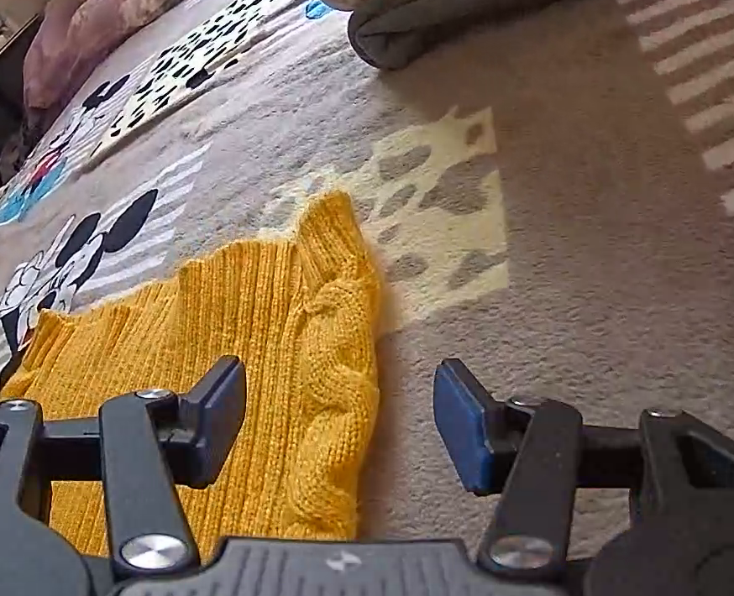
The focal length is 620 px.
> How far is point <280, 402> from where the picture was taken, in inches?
8.7 in
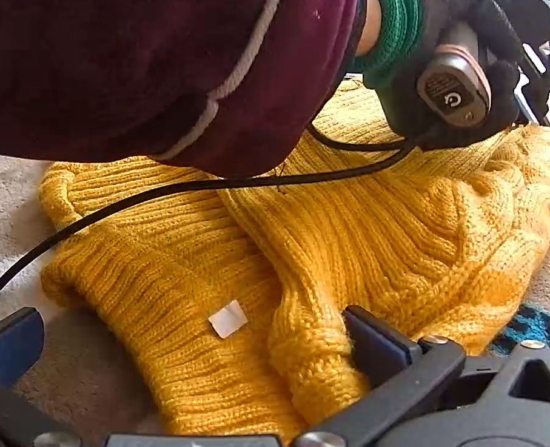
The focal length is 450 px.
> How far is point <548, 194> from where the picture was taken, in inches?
8.7 in
